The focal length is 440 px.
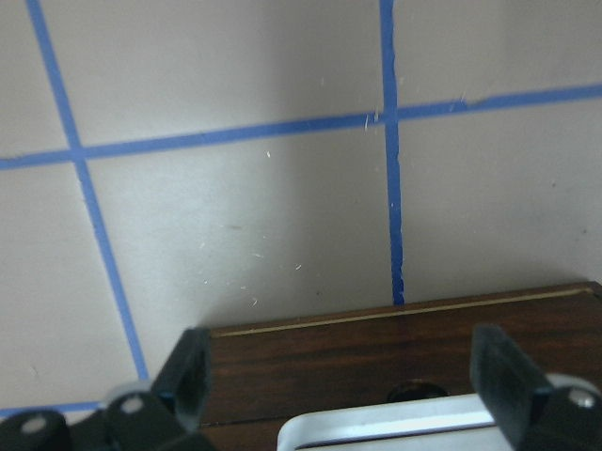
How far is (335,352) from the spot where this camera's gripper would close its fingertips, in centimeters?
18.5

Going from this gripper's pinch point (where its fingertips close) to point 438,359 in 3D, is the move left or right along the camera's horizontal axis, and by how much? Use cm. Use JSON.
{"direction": "right", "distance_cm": 8.3}

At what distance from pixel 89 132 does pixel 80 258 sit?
10.8 cm

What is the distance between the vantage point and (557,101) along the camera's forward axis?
31.6 cm

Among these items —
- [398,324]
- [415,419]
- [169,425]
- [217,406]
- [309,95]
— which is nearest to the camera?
[169,425]

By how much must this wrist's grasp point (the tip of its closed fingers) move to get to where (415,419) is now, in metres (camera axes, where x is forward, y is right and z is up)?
(0.091, 0.049, -0.073)

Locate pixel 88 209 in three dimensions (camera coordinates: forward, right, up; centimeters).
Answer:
(35.0, -17.5, 1.1)

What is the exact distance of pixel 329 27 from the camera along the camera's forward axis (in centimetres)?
30.0

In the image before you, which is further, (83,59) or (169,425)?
(83,59)

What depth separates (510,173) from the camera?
33.5 cm

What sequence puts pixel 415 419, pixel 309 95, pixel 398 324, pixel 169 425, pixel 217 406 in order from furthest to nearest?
pixel 398 324 > pixel 309 95 > pixel 217 406 > pixel 415 419 > pixel 169 425

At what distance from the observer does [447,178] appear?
0.337 m

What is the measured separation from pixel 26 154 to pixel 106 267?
10.6 centimetres

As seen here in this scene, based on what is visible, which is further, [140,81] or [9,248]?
[9,248]

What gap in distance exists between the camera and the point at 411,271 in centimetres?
36.4

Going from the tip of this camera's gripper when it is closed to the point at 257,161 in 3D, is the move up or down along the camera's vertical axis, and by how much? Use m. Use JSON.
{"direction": "up", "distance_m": 0.086}

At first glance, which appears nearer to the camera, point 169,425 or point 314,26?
point 169,425

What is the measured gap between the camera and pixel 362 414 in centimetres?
24.9

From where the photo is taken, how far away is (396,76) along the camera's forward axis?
1.020 ft

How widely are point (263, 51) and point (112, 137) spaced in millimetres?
131

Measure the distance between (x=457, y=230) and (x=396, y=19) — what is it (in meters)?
0.165

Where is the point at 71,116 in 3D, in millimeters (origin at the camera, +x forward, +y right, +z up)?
(324, -175, 80)

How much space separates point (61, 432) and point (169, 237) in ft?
0.890

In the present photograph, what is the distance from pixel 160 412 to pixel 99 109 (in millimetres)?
285

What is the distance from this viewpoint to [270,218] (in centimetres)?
35.0

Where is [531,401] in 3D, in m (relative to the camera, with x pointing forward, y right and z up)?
(0.105, 0.053, -0.043)

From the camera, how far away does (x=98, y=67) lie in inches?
12.26
